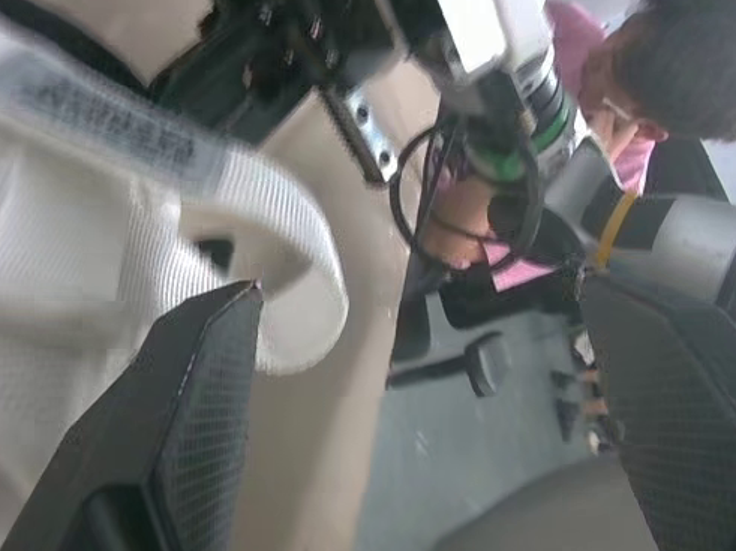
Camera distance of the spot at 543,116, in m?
Maybe 0.297 m.

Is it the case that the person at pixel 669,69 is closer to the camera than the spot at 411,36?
No

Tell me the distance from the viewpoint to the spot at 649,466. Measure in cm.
I'd say 7.8 cm.

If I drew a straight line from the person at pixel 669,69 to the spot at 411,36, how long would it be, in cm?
approx 76.0 cm

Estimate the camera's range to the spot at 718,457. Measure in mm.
About 65 mm from the camera.

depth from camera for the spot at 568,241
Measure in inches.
About 13.9 in.

